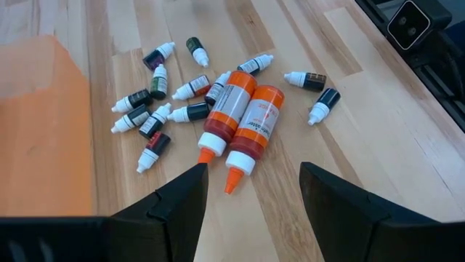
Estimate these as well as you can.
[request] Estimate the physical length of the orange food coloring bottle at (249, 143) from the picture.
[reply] 11.9 cm
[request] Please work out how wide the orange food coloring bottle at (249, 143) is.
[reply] 3.3 cm
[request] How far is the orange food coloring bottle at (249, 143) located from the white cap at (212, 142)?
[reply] 3.7 cm
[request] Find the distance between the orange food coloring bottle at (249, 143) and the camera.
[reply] 22.8 cm
